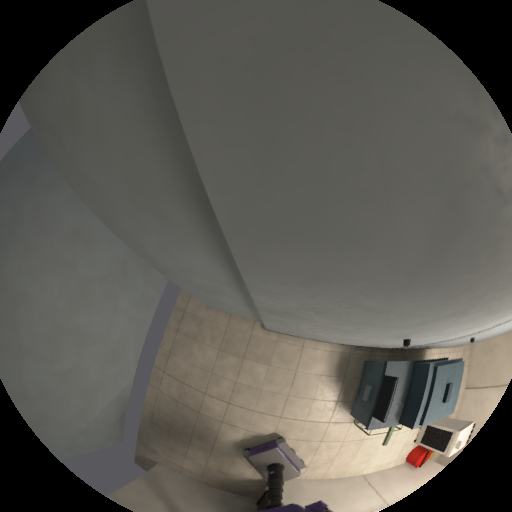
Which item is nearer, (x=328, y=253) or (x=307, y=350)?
(x=328, y=253)

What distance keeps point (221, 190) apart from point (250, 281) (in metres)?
0.311

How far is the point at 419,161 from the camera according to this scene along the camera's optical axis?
0.081m

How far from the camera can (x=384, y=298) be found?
1.061ft

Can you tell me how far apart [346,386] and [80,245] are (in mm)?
3293

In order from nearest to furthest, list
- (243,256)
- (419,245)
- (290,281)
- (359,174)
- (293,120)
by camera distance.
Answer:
1. (293,120)
2. (359,174)
3. (419,245)
4. (243,256)
5. (290,281)

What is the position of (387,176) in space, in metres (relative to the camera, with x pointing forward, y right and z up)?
(0.110, 0.118, 0.071)

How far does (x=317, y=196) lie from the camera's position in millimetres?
163

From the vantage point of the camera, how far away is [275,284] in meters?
0.430

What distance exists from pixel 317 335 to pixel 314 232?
139.9 centimetres

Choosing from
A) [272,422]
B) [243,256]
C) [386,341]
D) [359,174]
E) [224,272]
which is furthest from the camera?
[272,422]

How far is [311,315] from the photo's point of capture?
647mm

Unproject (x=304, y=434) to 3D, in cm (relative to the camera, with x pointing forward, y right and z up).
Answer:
(122.6, 60.3, -221.9)

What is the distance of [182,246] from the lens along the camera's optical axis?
0.577m

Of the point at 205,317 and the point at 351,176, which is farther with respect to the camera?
the point at 205,317

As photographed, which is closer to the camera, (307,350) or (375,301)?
(375,301)

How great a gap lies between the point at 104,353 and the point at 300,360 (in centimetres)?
242.6

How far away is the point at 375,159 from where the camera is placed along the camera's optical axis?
0.103 metres

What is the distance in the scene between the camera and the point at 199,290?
4.197 feet

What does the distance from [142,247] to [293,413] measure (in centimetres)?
231.2

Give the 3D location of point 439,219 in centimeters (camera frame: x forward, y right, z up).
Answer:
(11.0, 20.9, 4.2)

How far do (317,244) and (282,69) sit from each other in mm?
214

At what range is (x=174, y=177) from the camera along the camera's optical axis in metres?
0.282
